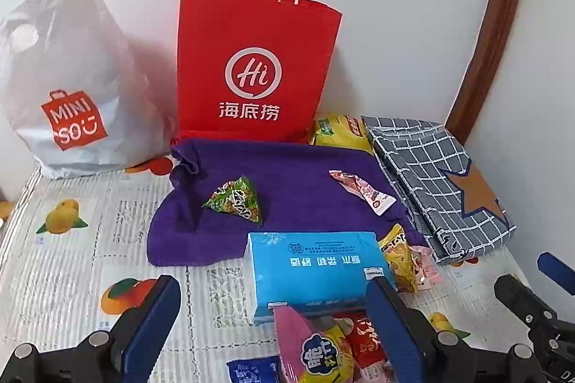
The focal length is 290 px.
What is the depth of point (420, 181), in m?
0.49
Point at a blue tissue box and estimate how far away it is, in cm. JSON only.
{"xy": [315, 275], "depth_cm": 28.3}
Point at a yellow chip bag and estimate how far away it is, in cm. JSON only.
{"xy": [341, 128], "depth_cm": 54.6}
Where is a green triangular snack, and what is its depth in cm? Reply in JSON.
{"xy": [236, 201], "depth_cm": 37.4}
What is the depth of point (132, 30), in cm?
39.7
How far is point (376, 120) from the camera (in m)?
0.57
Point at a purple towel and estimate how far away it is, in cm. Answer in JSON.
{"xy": [287, 178], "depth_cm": 47.6}
